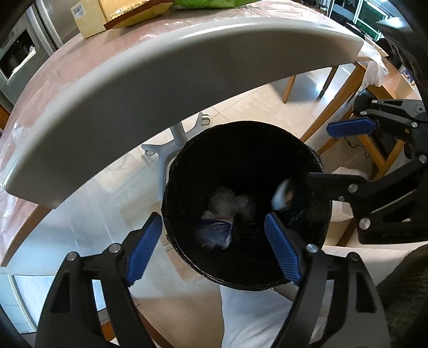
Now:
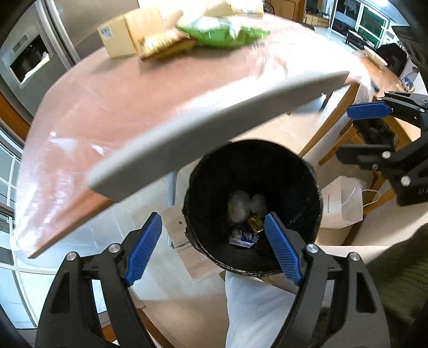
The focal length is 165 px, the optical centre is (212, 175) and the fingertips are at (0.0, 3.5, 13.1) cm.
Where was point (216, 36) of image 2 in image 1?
out of view
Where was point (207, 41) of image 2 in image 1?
[188, 1]
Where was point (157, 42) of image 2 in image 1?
[127, 7]
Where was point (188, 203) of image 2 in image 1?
[168, 200]
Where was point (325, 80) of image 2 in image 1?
[336, 40]
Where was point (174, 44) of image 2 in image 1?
[144, 5]
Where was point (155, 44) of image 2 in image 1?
[124, 8]
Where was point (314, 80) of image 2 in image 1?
[325, 33]
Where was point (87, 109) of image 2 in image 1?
[46, 92]
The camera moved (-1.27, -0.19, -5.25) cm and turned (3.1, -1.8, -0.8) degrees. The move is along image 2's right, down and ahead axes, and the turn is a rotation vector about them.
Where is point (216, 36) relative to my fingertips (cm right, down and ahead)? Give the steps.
Same point in image 1: out of view, so can't triangulate
Estimated depth ≈ 13.7 cm
Right of the camera ≈ 0.5 cm
Down from the camera ≈ -15.6 cm
From the fingertips = (right, down, depth) − fingertips = (0.5, -15.6, 13.7) − (0.0, 3.5, 13.1) = (0.5, -19.1, 0.6) cm
Between the fingers? no
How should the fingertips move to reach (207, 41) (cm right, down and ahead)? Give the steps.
Same point in image 1: (188, 1)
Lens distortion: too large to triangulate
Estimated depth ≈ 14.7 cm
Right of the camera ≈ -0.5 cm
Down from the camera ≈ -15.8 cm
From the fingertips = (right, down, depth) − fingertips = (-0.5, -15.8, 14.7) − (0.0, 3.5, 13.1) = (-0.5, -19.3, 1.6) cm
Between the fingers? no
